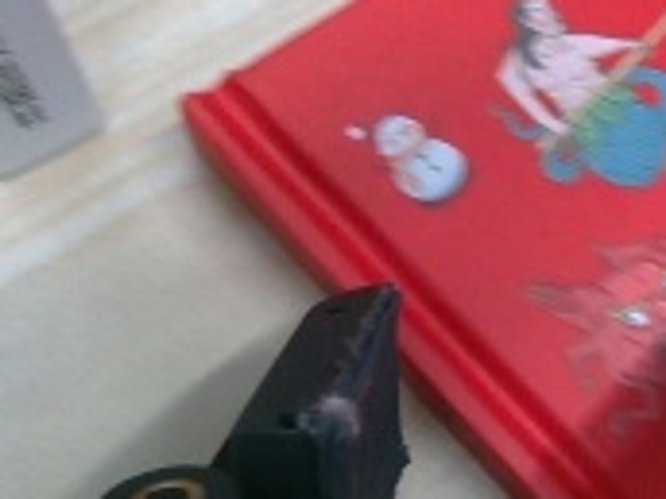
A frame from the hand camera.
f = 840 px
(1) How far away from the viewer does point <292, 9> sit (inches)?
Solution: The depth is 5.4 inches.
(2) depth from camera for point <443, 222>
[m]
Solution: 0.114 meters or so.
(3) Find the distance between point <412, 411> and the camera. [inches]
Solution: Maybe 4.5 inches.
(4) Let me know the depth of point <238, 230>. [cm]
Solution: It's about 12.3 centimeters away.
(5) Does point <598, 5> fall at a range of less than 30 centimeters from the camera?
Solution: yes
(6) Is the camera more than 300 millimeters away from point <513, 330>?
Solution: no
